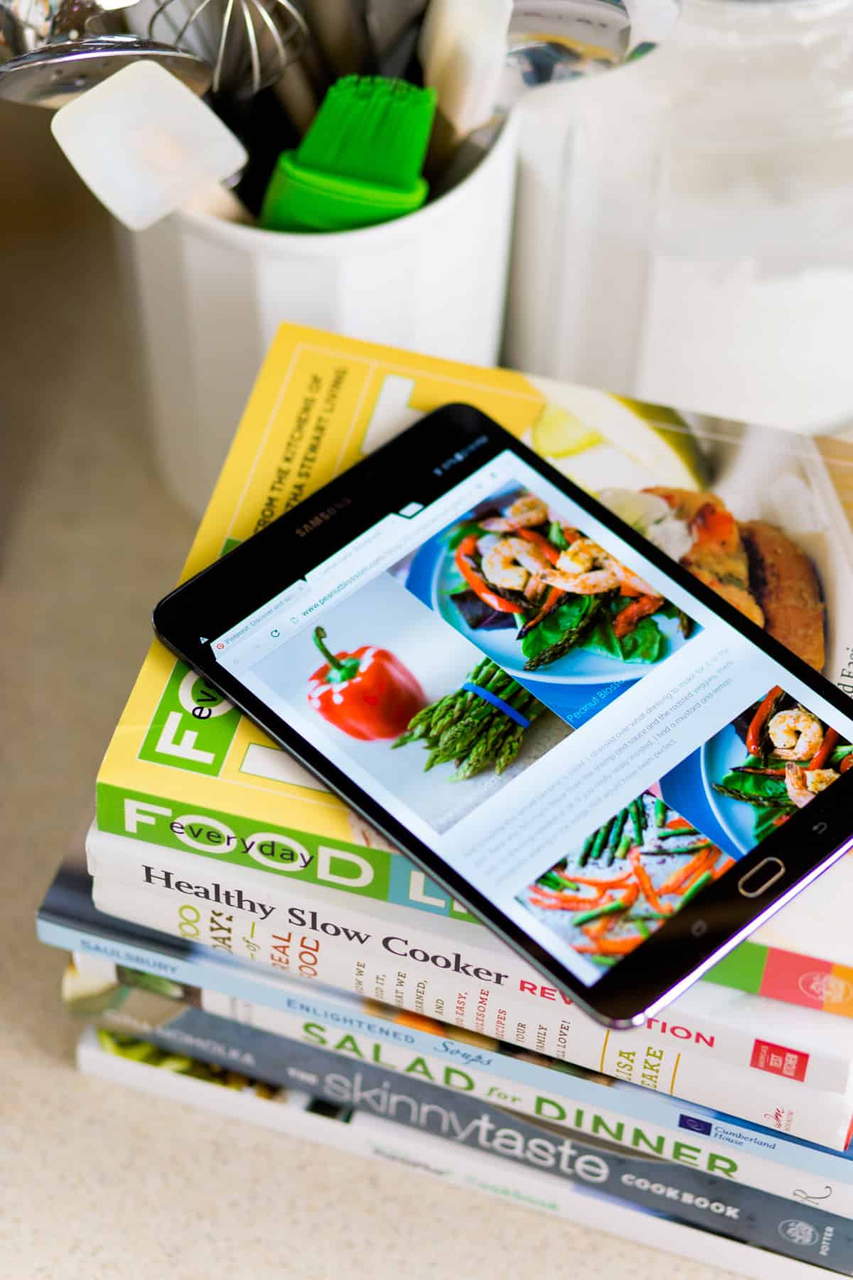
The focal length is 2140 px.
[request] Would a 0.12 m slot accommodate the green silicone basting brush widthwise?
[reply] Yes.
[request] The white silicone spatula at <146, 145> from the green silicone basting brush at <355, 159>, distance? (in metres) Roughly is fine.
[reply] Around 0.08 m, point to point.
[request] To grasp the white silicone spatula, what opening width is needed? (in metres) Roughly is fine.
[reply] I'd say 0.06 m.
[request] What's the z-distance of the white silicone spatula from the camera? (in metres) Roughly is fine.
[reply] It's roughly 0.77 m from the lens.
